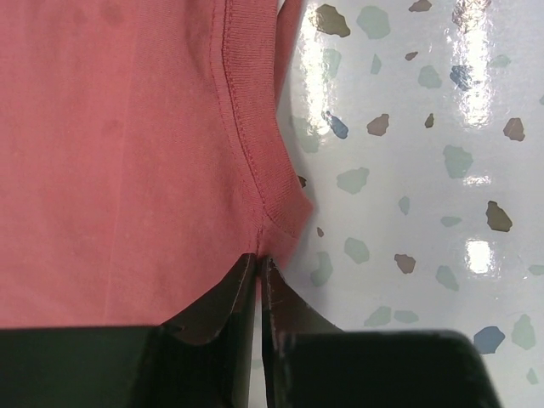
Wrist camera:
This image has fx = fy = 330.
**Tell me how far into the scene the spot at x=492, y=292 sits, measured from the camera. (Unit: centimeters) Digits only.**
15.2

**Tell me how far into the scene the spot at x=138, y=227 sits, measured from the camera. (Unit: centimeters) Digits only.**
18.4

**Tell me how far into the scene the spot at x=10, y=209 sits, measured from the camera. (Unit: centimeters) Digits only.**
21.1

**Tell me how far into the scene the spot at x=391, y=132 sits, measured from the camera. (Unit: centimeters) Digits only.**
15.1

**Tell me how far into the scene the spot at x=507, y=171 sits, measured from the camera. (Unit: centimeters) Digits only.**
14.2

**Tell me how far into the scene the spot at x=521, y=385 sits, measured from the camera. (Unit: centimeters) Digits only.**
15.6

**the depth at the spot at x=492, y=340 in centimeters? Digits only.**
15.6

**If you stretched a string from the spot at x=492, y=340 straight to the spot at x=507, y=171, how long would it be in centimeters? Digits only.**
8.0

